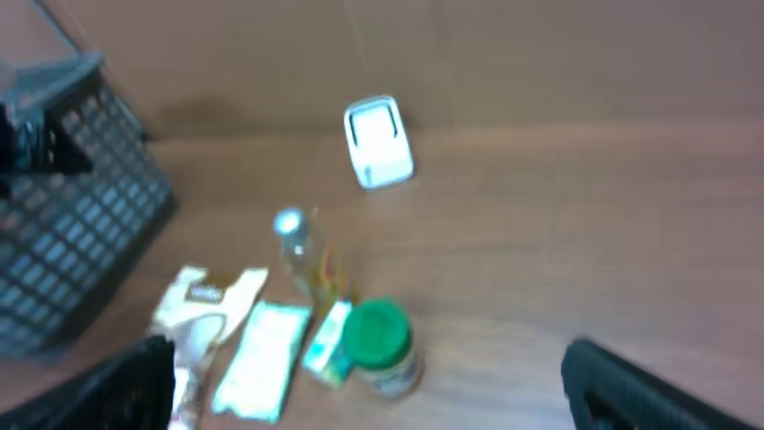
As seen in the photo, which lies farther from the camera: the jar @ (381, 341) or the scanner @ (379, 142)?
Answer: scanner
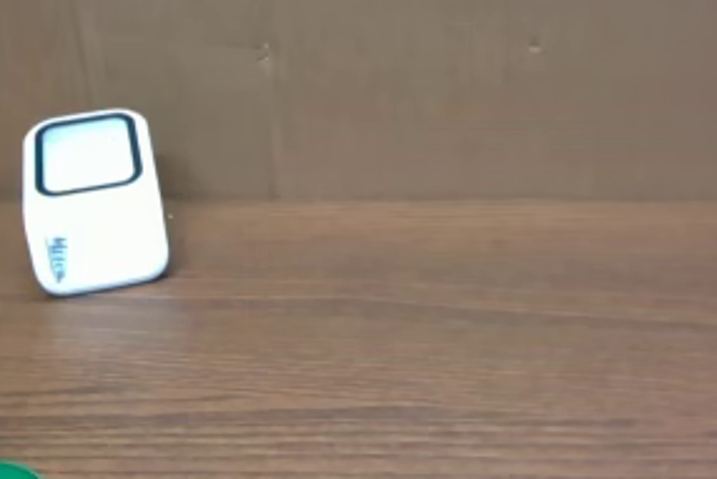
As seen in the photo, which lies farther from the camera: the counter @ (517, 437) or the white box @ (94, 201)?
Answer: white box
